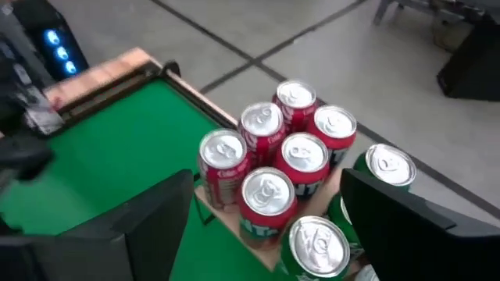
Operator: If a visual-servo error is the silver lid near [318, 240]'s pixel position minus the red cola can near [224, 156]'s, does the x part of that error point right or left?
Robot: right
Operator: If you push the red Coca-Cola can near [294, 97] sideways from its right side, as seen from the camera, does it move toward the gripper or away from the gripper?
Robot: toward the gripper
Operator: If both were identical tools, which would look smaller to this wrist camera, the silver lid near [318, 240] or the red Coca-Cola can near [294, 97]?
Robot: the red Coca-Cola can
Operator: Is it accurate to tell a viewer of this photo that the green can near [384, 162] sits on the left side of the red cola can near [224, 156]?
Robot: no
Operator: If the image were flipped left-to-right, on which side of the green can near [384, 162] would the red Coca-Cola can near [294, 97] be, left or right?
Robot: right
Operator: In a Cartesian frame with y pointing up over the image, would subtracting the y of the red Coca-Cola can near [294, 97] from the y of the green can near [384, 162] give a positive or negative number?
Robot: negative
